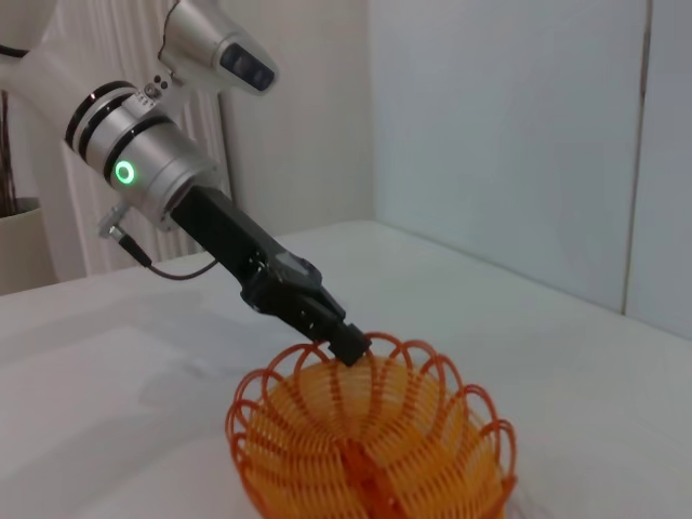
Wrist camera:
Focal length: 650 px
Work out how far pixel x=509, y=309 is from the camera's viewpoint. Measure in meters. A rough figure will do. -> 0.60m
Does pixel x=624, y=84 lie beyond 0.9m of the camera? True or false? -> False
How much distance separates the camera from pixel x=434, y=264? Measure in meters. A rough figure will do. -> 0.72m
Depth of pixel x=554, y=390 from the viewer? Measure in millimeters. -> 460mm
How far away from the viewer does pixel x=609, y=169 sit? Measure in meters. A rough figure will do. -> 0.55m
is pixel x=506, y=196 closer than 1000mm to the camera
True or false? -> True
